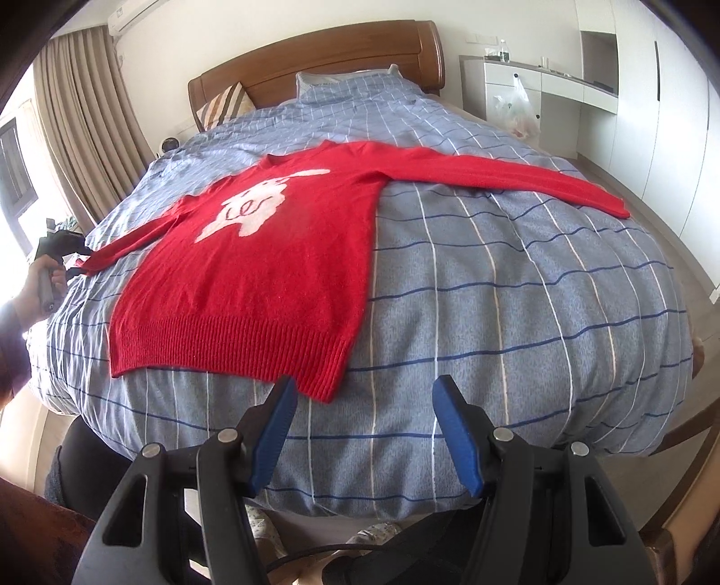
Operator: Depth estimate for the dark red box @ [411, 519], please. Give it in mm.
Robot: Not in the image.
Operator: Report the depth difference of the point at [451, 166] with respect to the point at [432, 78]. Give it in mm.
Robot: -979 millimeters.
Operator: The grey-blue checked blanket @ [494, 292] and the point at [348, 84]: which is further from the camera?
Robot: The point at [348, 84].
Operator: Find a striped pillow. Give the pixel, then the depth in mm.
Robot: [222, 105], 1339 millimeters
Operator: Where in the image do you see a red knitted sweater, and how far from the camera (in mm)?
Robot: [270, 270], 237 millimeters
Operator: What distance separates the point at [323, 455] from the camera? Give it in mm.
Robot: 186 millimeters.
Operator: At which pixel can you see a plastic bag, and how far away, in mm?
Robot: [518, 113], 1151 millimeters
